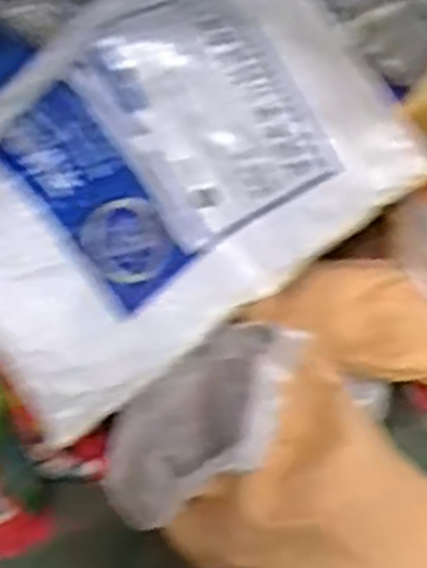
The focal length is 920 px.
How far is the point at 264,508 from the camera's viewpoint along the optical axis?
43.46 inches

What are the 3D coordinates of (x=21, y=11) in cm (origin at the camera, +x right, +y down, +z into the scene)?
(-24.6, -35.0, 129.4)

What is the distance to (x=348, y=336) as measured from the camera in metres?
1.30

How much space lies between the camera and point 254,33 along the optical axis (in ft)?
3.54

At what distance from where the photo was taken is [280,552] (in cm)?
112.1

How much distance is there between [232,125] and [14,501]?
722 millimetres

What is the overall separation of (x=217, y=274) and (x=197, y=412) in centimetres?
21.4

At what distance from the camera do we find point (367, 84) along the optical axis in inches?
44.57

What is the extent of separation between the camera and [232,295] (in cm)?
114.4

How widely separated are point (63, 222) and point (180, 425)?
34.1 cm

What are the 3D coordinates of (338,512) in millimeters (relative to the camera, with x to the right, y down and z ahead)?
(154, 282, 1101)

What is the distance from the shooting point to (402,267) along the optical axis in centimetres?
128.4

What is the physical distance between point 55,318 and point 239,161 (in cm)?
28.8

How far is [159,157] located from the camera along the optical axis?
3.717 ft

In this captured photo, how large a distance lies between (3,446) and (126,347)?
428 mm

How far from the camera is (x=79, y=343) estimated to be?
1.08 meters

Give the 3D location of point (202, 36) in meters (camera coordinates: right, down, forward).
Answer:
(-0.009, -0.279, 1.105)

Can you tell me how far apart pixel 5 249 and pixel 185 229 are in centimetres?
22.1
